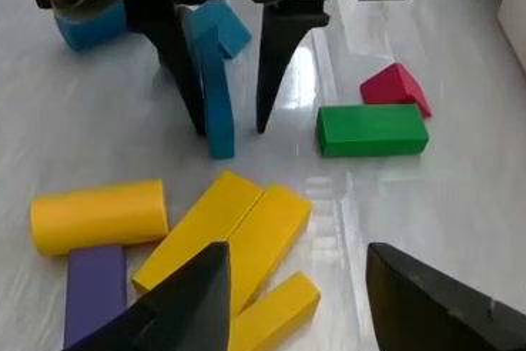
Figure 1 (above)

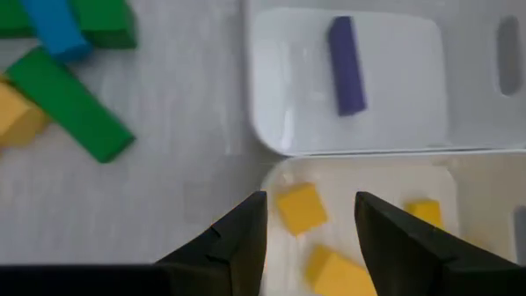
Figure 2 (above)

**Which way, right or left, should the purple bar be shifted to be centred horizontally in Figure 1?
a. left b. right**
b

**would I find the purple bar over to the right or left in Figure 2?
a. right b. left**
a

